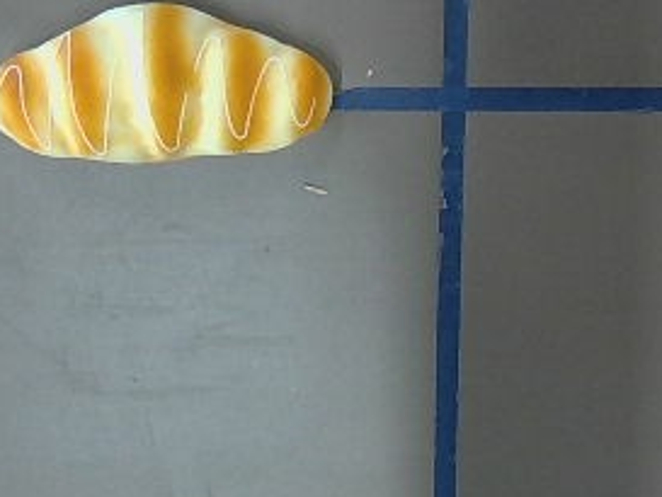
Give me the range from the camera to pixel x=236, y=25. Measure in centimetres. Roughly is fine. 47 centimetres
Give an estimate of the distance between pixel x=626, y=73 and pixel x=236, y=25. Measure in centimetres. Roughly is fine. 16 centimetres
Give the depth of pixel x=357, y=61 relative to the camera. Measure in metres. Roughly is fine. 0.47 metres
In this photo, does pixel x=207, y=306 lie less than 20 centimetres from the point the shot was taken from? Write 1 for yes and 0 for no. 0
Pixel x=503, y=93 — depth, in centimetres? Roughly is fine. 47 centimetres
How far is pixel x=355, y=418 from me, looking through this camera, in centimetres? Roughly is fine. 50 centimetres
